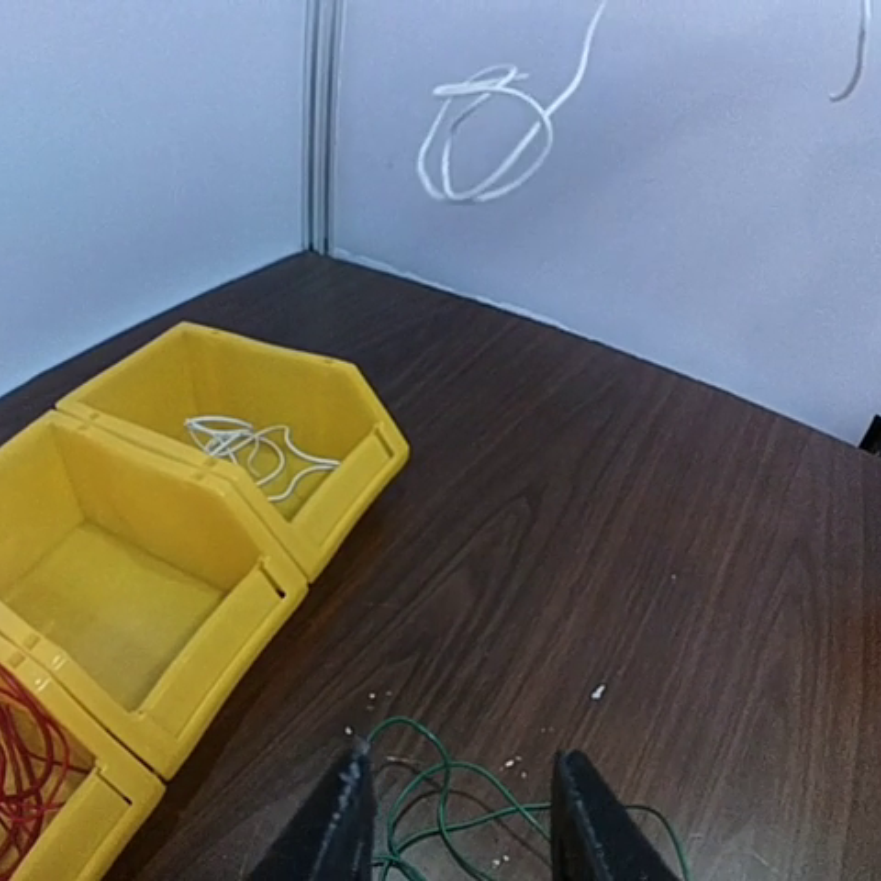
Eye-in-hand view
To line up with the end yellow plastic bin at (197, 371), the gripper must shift left.
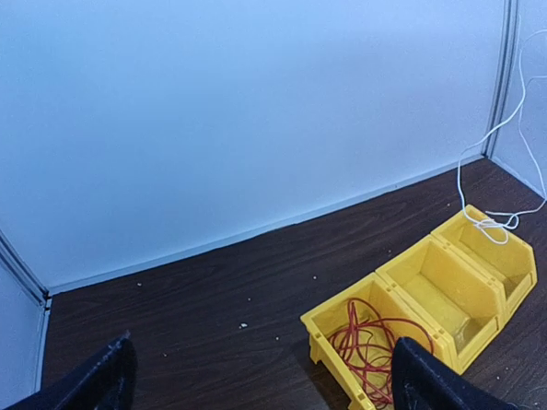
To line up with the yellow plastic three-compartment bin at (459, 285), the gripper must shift right.
